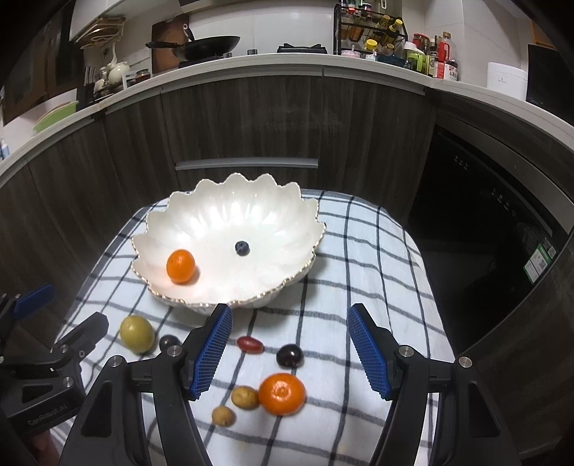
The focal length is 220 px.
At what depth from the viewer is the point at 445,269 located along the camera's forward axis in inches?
21.82

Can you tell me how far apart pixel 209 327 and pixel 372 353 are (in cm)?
7.2

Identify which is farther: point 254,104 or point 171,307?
point 254,104

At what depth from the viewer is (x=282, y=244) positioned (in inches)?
13.57

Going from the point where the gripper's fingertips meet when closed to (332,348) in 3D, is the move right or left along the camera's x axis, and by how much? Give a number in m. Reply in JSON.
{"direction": "right", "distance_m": 0.046}

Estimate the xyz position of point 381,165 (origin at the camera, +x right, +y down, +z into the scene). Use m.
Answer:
(0.341, -0.302, 0.732)

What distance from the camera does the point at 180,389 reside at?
0.056 m

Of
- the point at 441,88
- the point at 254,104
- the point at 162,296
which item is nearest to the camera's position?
the point at 162,296

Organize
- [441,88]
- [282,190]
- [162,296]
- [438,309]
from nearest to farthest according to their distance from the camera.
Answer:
[162,296] → [438,309] → [282,190] → [441,88]

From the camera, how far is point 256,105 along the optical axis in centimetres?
62.3

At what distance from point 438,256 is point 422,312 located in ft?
1.534

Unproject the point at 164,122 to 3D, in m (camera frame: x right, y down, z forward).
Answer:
(-0.485, -0.482, 0.653)

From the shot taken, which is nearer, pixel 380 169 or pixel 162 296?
pixel 162 296

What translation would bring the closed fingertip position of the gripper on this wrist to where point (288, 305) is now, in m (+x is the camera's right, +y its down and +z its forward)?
(-0.002, 0.037, 0.145)

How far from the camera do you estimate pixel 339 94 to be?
57.5 cm

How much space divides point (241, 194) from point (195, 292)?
20.5 cm

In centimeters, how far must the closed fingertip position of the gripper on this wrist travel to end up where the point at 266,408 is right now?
12.0

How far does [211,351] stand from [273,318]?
0.608 feet

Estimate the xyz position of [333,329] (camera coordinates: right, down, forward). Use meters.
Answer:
(0.051, 0.097, 0.245)

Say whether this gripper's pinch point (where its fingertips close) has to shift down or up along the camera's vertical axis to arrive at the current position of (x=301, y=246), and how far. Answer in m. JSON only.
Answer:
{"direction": "up", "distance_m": 0.037}

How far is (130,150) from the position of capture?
2.389ft

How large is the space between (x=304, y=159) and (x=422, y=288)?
0.622 metres

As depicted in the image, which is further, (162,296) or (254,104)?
(254,104)

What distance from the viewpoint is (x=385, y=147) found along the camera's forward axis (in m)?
0.681

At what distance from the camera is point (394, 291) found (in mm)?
278

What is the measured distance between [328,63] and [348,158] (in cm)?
35.1

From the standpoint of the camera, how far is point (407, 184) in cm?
76.8
